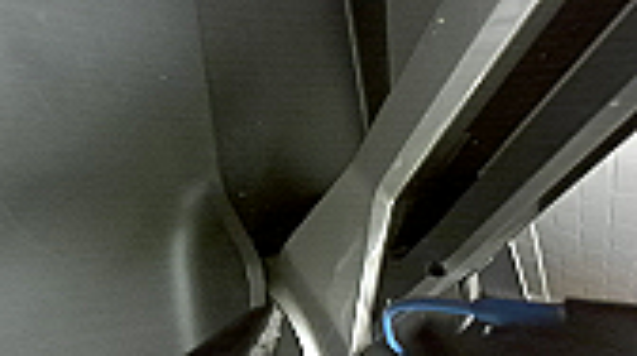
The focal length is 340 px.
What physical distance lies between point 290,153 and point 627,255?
133.5cm

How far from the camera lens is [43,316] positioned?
0.599 feet

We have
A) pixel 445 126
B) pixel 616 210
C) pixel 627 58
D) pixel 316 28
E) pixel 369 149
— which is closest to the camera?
pixel 627 58

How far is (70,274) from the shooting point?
0.189m

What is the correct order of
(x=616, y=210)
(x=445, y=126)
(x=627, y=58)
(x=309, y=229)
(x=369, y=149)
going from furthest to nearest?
(x=616, y=210)
(x=309, y=229)
(x=369, y=149)
(x=445, y=126)
(x=627, y=58)

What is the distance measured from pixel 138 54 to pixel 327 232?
0.508ft

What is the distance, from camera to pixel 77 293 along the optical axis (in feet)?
0.628

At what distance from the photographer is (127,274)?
0.206 metres

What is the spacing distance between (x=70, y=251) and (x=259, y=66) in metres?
0.194

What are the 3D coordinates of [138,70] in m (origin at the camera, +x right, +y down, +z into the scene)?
(-0.105, -0.071, 0.203)

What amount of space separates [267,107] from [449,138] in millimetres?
178

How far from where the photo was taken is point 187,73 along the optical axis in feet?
0.726

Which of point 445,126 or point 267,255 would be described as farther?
point 267,255

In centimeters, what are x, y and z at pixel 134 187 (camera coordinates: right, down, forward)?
(-10.9, 0.0, 20.7)

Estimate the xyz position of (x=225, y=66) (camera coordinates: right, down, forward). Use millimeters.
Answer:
(-70, -96, 269)

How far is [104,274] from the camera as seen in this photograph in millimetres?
199

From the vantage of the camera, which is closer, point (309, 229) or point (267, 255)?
point (309, 229)

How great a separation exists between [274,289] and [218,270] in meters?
0.039

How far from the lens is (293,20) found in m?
0.312

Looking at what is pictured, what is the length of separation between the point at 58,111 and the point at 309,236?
0.153 m

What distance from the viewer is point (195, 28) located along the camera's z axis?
221mm

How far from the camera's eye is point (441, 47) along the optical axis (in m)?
0.137

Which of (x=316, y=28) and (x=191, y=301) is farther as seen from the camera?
(x=316, y=28)
